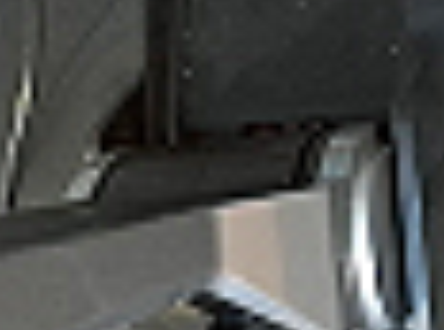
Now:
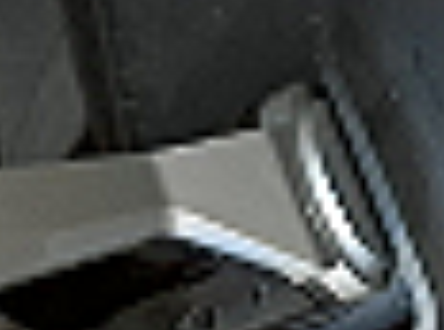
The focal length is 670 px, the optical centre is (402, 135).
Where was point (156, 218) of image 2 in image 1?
[202, 281]
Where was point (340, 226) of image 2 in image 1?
[369, 292]
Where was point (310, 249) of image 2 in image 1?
[334, 318]
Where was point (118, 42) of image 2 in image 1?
out of view
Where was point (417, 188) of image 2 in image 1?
out of view
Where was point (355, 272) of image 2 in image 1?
out of view
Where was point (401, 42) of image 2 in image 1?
out of view
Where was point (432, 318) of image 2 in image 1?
out of view
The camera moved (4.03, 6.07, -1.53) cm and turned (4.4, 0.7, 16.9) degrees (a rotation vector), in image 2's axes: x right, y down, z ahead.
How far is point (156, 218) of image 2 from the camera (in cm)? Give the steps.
In image 1: (202, 281)
Lens distortion: small
Corrected for the turn = (202, 281) rotated by (-4.4, -0.7, -16.9) degrees = (249, 391)
Disparity in y = 391 − 218 = 173 px
Pixels from centre = 391 − 135 = 256 px
Depth = (focal length × move down − pixels from centre × move ahead) / disparity = (670 × 6.07 − 256 × (-1.53)) / 173 = (4066.9 − (-391.68)) / 173 = 4458.58 / 173 = 25.8 cm
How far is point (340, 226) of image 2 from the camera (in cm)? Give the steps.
In image 1: (369, 292)
Lens distortion: small
Corrected for the turn = (369, 292) rotated by (-4.4, -0.7, -16.9) degrees = (416, 351)
Disparity in y = 351 − 226 = 125 px
Pixels from centre = 351 − 135 = 216 px
Depth = (focal length × move down − pixels from centre × move ahead) / disparity = (670 × 6.07 − 216 × (-1.53)) / 125 = (4066.9 − (-330.48)) / 125 = 4397.38 / 125 = 35.2 cm
